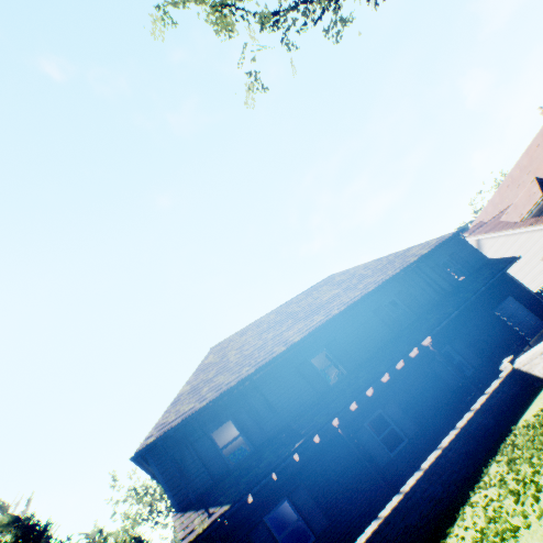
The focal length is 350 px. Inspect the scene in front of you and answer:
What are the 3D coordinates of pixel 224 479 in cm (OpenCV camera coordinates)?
(-158, 728, 1201)

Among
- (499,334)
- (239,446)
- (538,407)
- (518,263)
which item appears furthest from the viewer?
(518,263)

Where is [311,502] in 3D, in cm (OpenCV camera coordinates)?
(143, 816, 1180)

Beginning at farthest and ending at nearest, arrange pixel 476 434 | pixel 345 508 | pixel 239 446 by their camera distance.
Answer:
pixel 239 446 > pixel 345 508 > pixel 476 434

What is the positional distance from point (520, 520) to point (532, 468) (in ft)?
3.90

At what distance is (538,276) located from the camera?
83.3 feet

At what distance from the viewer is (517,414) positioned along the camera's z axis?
8.97 meters

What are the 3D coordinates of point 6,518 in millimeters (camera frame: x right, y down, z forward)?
(-12203, 11524, 16892)

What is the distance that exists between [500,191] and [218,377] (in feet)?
129

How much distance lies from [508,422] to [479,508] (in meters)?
3.42

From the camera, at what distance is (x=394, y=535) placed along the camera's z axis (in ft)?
23.9

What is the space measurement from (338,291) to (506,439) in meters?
12.5

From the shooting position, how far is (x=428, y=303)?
17.6 meters

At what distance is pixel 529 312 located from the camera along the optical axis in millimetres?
17021

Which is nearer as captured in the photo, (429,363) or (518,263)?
(429,363)

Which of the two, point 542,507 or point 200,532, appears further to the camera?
point 200,532

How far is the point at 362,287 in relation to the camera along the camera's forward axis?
1878cm

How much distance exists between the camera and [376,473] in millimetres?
9687

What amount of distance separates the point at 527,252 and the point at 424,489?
24614 mm

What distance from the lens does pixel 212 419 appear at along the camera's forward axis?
1348cm

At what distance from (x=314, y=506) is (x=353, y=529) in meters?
1.49

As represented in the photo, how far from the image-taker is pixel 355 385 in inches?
543

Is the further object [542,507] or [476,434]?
[476,434]
